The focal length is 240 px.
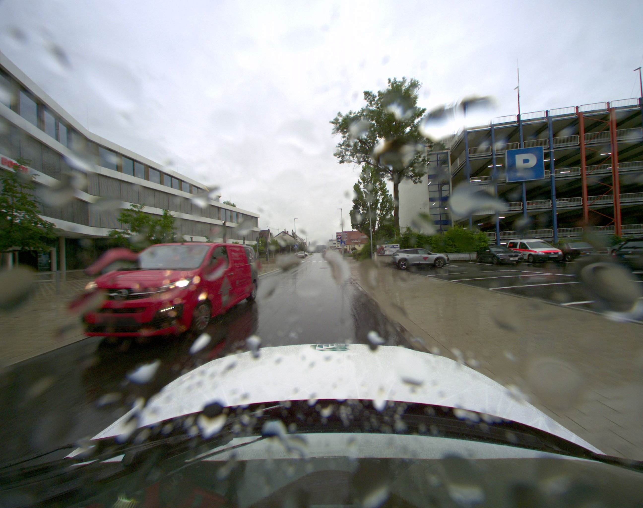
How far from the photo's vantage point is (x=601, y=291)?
6605 mm

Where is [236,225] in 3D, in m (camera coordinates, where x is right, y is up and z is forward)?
(-23.45, 6.94, 63.01)

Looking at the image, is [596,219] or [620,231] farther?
[596,219]

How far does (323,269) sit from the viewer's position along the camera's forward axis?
35702mm

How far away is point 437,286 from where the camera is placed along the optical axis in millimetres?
9300

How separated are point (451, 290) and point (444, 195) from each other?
26.7 meters

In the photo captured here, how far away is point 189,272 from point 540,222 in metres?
44.6

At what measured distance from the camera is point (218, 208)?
5708cm

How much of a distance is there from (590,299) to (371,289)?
6099mm

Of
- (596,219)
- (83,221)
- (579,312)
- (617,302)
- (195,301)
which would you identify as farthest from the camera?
(596,219)

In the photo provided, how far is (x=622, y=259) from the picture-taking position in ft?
31.2

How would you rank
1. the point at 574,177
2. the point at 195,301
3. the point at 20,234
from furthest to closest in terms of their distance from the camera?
the point at 574,177, the point at 20,234, the point at 195,301

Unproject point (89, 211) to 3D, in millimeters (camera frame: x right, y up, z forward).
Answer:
(-31414, 5349, 31996)

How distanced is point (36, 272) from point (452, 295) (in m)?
42.4

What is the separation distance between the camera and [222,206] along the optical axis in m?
58.0

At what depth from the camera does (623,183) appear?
2732 centimetres

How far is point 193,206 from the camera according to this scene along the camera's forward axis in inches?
1949

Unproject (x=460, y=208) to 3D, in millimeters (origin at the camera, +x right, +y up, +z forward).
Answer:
(16024, 5162, 28640)

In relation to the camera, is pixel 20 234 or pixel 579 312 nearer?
pixel 579 312

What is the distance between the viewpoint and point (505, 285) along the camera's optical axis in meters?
8.65

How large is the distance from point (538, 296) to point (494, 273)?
5.67m

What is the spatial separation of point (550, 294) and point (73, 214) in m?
43.2

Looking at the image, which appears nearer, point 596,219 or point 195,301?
point 195,301
